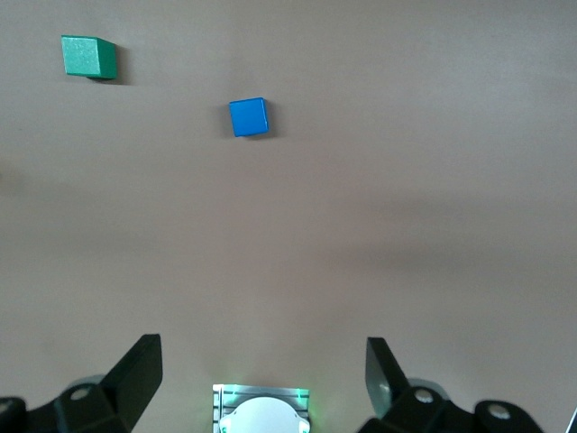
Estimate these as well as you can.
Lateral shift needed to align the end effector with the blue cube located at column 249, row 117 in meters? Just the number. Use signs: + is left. 0.045
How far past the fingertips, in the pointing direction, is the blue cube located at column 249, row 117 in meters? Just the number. 0.356
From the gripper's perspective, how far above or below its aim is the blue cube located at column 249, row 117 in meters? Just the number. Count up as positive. 0.163
